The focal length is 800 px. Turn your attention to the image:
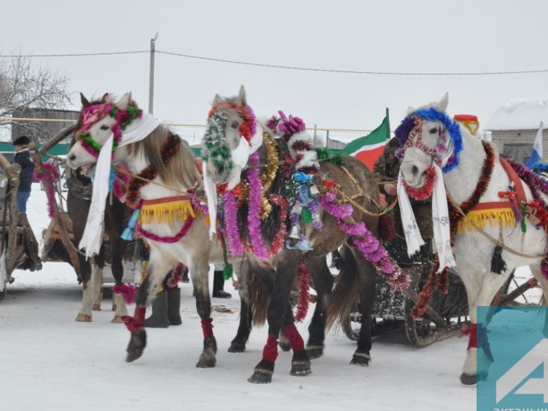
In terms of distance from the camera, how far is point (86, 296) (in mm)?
9286

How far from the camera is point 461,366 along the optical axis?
7267mm

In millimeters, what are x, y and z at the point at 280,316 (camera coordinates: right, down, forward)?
(56, 905, 6477)

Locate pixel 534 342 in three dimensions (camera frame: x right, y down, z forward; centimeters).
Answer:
(274, 144, 841)

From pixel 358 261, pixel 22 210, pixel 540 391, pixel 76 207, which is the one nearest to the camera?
pixel 540 391

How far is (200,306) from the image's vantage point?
6.86 metres

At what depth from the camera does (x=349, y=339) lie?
8688mm

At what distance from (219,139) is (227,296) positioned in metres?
5.65

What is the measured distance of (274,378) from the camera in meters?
6.52

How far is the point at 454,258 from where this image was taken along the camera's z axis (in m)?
6.54

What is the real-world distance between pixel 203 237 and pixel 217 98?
1.22m

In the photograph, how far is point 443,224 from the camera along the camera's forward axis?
6.25 m

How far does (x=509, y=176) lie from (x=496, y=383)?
1688mm

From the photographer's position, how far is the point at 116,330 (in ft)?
28.4

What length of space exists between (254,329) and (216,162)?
3.50 metres

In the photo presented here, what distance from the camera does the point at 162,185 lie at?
6.80m

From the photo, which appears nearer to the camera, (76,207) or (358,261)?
(358,261)

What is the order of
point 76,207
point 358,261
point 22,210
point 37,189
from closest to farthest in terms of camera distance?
point 358,261
point 76,207
point 22,210
point 37,189

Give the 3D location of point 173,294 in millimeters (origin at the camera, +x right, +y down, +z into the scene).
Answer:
(-1142, 1010, 9048)

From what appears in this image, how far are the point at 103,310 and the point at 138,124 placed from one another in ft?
13.3

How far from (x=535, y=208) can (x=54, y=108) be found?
30177mm

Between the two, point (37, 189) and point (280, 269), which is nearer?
point (280, 269)

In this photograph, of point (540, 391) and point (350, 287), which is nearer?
point (540, 391)
